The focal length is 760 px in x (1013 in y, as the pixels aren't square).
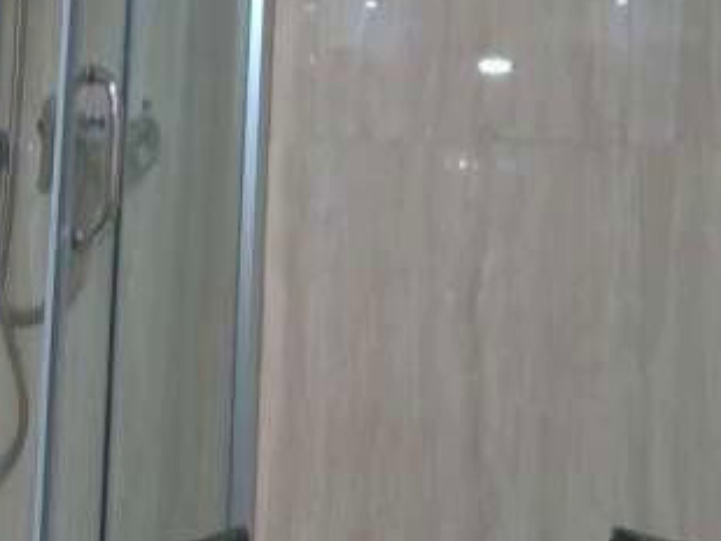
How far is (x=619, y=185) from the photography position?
3.870 feet

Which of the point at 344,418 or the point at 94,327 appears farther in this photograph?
the point at 344,418

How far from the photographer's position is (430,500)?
1.207m

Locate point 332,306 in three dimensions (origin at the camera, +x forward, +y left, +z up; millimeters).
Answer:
(1262, 44, -44)

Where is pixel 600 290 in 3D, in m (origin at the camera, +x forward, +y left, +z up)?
(1.175, -0.379, -0.023)

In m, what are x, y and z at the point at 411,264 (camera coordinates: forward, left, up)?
(1.239, -0.086, 0.008)

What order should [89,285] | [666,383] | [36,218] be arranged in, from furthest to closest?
1. [36,218]
2. [666,383]
3. [89,285]

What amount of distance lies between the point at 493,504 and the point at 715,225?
473mm

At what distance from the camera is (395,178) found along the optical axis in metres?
1.254

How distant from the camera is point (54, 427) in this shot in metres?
0.844

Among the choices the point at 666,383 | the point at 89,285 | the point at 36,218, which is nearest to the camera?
the point at 89,285

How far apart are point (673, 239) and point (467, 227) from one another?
12.54 inches

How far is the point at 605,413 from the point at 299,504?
1.654 feet

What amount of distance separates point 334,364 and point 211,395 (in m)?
0.212

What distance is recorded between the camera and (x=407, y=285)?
4.063 ft

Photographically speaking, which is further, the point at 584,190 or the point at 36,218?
the point at 36,218

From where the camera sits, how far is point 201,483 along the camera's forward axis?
1.278 metres

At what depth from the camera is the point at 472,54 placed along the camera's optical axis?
1.240 metres

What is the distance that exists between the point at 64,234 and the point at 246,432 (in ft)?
1.609

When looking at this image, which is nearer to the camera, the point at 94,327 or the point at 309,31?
the point at 94,327

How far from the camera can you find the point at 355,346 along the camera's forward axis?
1.249m

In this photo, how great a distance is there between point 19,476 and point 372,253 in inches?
26.96

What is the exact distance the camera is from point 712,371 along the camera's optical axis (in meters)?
1.132
